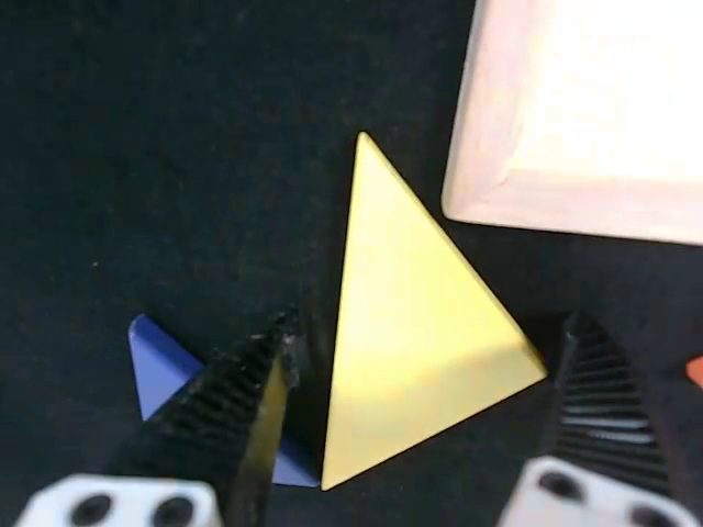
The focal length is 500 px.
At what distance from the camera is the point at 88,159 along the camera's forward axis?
102 millimetres

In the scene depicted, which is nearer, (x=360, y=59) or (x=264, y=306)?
(x=360, y=59)

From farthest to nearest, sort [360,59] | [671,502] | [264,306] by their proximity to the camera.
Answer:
[264,306] → [360,59] → [671,502]

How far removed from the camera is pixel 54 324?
0.399 ft

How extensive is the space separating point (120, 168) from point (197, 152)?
17 mm

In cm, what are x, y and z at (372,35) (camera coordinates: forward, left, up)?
(9.0, -0.5, 4.0)

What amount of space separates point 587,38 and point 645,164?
26 millimetres

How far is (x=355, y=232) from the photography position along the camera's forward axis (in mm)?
103

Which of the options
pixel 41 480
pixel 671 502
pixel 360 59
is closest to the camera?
pixel 671 502

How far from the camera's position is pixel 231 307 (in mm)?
117

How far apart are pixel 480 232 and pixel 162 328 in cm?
7.8

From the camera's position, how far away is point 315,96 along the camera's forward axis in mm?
95

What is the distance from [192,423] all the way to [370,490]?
0.252ft

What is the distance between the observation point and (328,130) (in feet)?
0.322

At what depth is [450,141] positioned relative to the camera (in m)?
0.097

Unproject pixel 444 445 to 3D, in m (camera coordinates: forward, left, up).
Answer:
(0.135, -0.027, -0.051)

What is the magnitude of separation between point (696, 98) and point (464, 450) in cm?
9.9

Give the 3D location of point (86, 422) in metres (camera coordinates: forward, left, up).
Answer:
(0.135, 0.070, -0.045)

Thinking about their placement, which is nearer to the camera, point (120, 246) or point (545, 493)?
point (545, 493)

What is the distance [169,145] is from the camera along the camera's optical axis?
0.101 meters

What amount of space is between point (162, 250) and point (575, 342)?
8.9cm

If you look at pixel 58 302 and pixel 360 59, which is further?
pixel 58 302

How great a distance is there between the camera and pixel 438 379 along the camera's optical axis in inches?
4.45
